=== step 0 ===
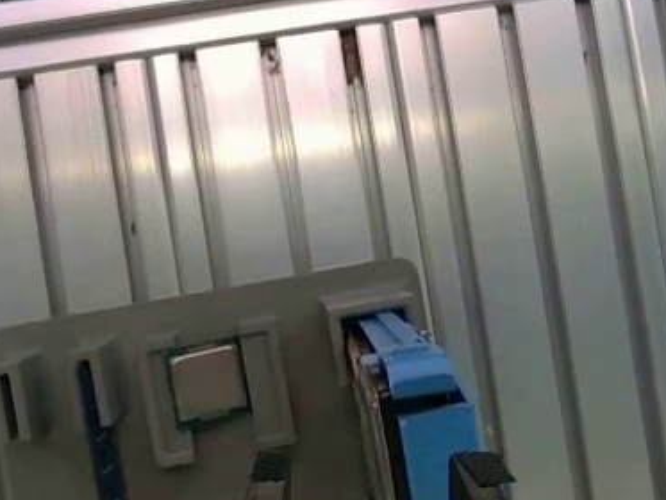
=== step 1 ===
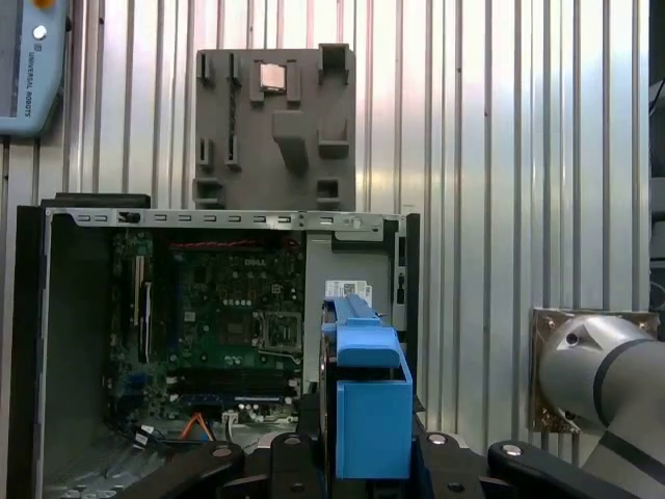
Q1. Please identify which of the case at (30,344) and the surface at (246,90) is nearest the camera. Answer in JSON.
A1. {"answer": "case at (30,344)"}

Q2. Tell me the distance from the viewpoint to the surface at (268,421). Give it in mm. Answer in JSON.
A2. {"answer_mm": 514}

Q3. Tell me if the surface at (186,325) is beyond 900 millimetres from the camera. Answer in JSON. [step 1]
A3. {"answer": false}

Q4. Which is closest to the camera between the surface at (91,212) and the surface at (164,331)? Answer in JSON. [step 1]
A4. {"answer": "surface at (91,212)"}

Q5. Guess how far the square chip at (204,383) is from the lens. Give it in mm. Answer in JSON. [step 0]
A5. {"answer_mm": 329}

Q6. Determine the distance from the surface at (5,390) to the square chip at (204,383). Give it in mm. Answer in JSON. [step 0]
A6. {"answer_mm": 88}

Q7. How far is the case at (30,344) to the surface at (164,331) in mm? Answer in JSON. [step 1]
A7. {"answer_mm": 141}

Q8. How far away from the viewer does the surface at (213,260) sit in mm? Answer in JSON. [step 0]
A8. {"answer_mm": 348}

